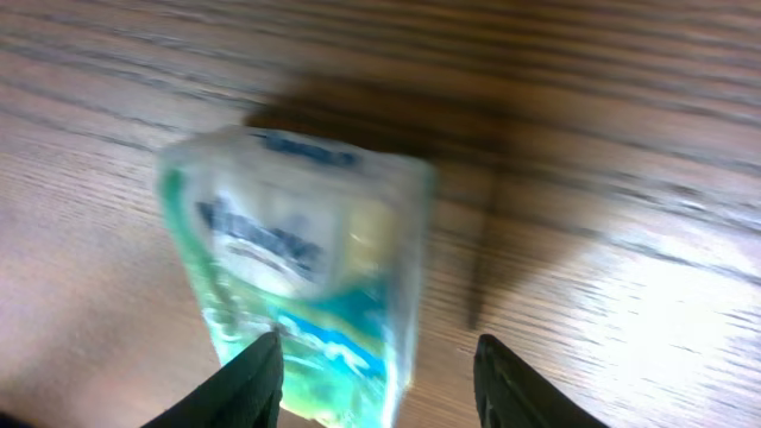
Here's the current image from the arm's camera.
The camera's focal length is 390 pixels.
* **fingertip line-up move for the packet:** 0.016 meters to the left / 0.039 meters up
